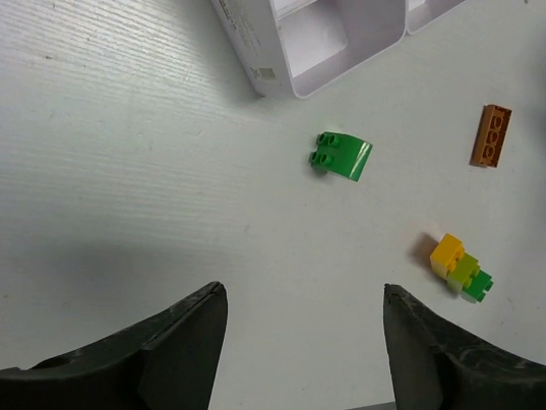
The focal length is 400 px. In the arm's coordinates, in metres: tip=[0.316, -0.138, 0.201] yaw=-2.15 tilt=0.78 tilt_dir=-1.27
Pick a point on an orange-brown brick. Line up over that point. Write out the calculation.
Orange-brown brick: pixel (495, 117)
Going straight down, the gripper lands at: (180, 205)
Gap right in the image: about 0.331 m
Gap up in the image: about 0.064 m
Image right, in the arm's axes = (cos(yaw), sin(yaw)) = (cos(-2.15), sin(-2.15)) = (-0.547, -0.837)
Image up, in the arm's axes = (-sin(yaw), cos(yaw)) = (0.837, -0.547)
Move = gap right * image right + gap up * image up = 0.331 * (-0.547, -0.837) + 0.064 * (0.837, -0.547) = (-0.127, -0.312) m
Goal = tip + move = (0.316, -0.138) + (-0.127, -0.312) = (0.189, -0.450) m
Distance to move = sqrt((-0.127)^2 + (-0.312)^2) = 0.337 m
Lined up before moving (within 0.02 m)? 0.337 >= 0.02, so no
